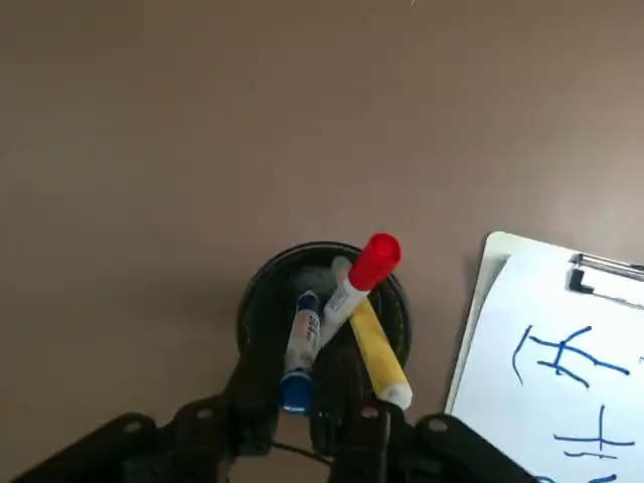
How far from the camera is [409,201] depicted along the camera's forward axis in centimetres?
29.4

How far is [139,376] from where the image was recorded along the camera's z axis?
0.975 feet

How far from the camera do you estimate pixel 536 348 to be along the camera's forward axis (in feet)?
0.929

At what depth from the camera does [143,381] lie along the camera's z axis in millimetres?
297

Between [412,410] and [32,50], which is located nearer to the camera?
[412,410]

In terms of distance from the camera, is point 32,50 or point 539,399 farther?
point 32,50

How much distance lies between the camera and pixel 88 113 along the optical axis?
307 millimetres

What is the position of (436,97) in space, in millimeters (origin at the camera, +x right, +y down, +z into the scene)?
(85, -114, 296)

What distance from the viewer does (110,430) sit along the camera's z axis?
0.300 ft

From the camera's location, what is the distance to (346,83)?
0.300m

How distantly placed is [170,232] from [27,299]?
0.125 metres

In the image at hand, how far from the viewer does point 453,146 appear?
0.294 meters

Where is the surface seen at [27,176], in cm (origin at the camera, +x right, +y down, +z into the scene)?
(-23.6, -5.5, 30.6)

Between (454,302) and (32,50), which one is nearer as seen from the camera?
(454,302)

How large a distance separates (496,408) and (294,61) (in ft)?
0.992

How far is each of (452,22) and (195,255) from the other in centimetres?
26.7

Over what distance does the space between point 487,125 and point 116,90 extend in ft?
0.955

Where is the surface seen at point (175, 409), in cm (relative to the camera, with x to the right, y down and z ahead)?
(-11.4, 12.5, 29.5)

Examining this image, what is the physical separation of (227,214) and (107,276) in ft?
0.348

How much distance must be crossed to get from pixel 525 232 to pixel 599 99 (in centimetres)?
11.6

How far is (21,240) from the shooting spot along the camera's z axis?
305 millimetres
